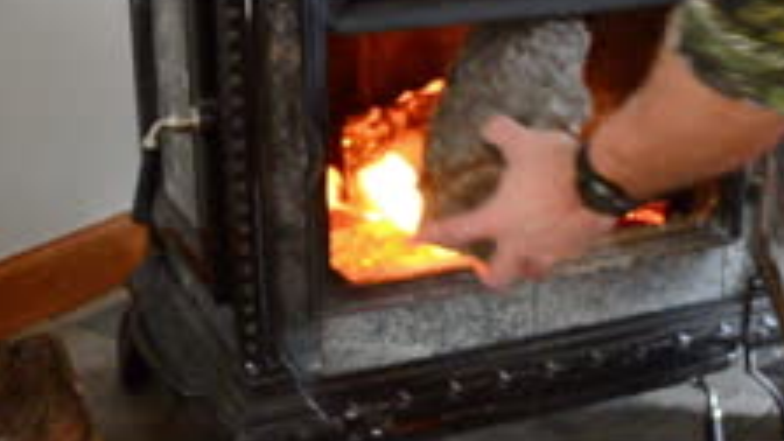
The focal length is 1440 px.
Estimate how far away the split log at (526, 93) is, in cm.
158.9
